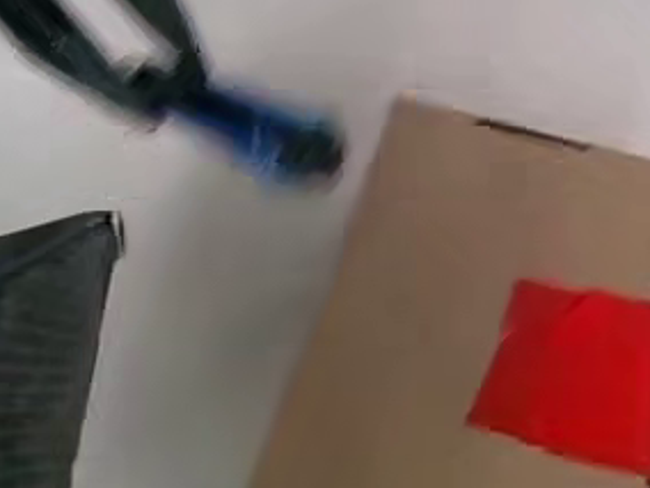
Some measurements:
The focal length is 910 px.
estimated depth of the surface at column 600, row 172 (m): 0.25
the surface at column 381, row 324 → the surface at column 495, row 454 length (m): 0.04
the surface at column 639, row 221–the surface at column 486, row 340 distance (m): 0.06
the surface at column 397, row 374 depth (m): 0.22
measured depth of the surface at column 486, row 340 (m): 0.23
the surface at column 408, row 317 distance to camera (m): 0.23
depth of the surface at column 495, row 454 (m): 0.21
